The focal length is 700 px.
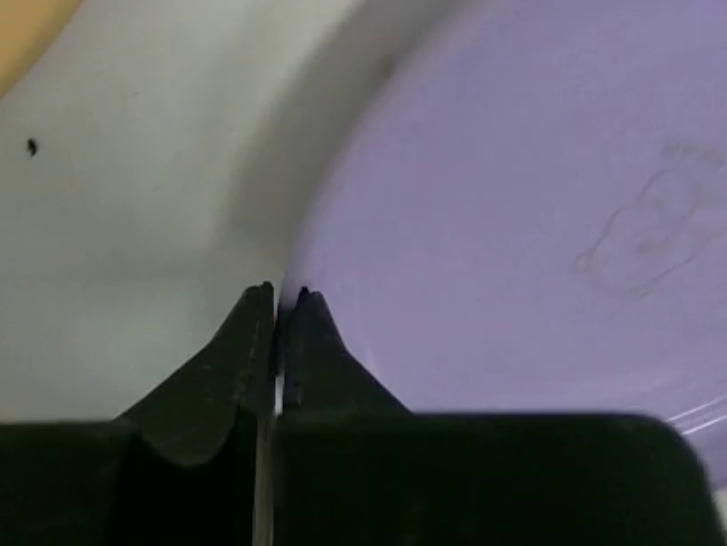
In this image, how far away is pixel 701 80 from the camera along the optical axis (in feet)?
0.484

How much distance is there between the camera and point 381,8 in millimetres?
125

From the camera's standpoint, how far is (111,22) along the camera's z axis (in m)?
0.115

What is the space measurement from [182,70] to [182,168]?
0.071ft

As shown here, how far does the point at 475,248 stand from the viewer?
6.48 inches

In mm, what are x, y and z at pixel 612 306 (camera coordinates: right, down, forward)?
(66, 9, 191)

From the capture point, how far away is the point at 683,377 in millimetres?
220

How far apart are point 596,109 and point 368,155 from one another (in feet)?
0.161

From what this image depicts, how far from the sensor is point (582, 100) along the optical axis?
14.4cm

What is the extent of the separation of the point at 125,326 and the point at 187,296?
17 millimetres

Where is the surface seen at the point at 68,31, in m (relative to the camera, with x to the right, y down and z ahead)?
(-0.051, -0.042, 0.114)

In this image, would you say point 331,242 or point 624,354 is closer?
point 331,242

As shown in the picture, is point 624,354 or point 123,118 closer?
point 123,118

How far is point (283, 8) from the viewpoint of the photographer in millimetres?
121

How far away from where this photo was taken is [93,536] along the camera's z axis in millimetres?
41

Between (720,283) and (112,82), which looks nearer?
(112,82)

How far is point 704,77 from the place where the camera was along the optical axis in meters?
0.147

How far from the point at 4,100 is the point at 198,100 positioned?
0.035 meters

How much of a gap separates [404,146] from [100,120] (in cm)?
6.0

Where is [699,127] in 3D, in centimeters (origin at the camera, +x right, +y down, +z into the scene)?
(7.4, -3.2, 15.6)

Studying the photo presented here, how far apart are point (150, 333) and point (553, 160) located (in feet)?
0.334

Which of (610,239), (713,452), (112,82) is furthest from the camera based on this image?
(713,452)

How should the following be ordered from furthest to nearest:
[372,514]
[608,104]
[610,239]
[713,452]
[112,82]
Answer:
[713,452], [610,239], [608,104], [112,82], [372,514]
